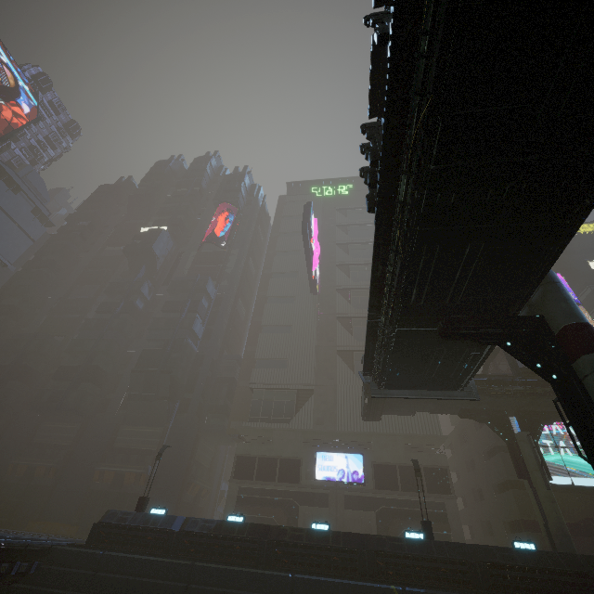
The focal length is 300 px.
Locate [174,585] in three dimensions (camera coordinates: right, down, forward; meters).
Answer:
(-7.03, 16.60, 17.11)

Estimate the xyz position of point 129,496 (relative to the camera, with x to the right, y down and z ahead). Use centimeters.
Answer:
(-1902, 2260, 3372)

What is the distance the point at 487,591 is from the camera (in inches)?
620

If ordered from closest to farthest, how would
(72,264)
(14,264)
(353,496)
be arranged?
(353,496) → (14,264) → (72,264)

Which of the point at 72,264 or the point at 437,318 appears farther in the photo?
the point at 72,264

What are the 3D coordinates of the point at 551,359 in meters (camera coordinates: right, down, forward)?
(8.24, 2.03, 9.60)

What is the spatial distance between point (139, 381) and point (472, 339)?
137 feet

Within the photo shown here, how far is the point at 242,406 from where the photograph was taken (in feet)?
139

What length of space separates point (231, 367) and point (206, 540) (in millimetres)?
28824

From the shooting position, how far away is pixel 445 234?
8.48 meters

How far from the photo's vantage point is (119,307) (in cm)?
4916

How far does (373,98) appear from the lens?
9070 mm

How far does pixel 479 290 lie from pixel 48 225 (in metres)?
79.0

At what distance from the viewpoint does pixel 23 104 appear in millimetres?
56375

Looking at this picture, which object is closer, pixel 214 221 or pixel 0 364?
pixel 0 364

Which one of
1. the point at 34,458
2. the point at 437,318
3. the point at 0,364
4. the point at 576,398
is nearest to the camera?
the point at 576,398

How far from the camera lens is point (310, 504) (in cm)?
3139

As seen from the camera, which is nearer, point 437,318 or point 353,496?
point 437,318

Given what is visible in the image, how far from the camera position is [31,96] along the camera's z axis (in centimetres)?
5775

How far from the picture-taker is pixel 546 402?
22875mm

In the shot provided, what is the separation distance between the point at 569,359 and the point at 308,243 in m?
35.0

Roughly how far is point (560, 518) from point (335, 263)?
4236 centimetres

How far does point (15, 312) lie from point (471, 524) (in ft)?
259
